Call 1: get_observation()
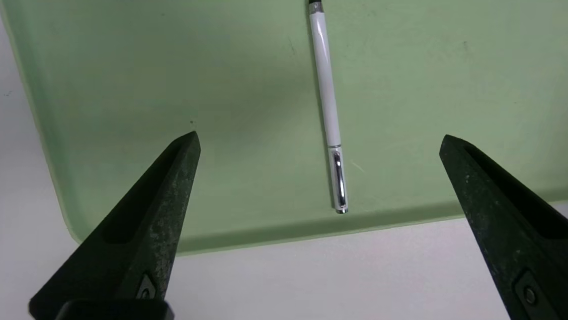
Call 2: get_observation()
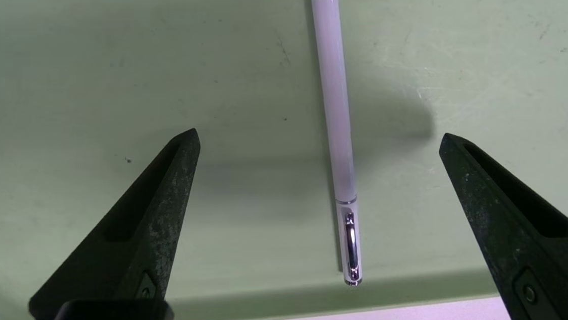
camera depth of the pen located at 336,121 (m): 0.12
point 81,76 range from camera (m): 0.12
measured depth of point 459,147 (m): 0.11
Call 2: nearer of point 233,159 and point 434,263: point 233,159
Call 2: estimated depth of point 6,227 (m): 0.15
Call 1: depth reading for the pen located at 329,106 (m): 0.20
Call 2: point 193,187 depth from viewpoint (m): 0.14
